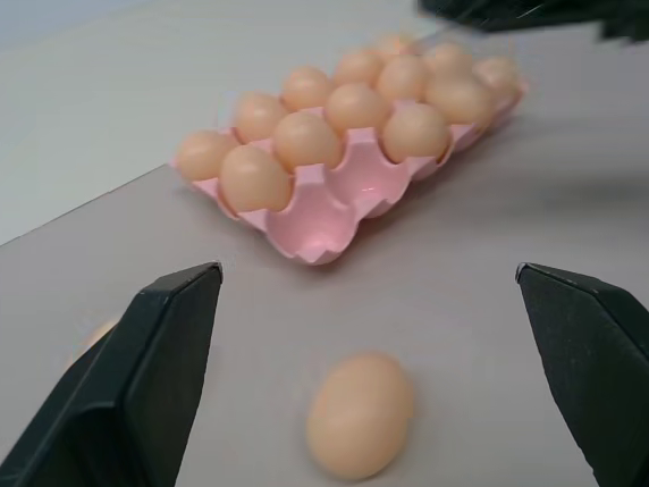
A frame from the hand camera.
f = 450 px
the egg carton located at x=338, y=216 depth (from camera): 10.2 in.
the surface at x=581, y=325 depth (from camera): 3.1 in.
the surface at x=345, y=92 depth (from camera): 11.6 in.
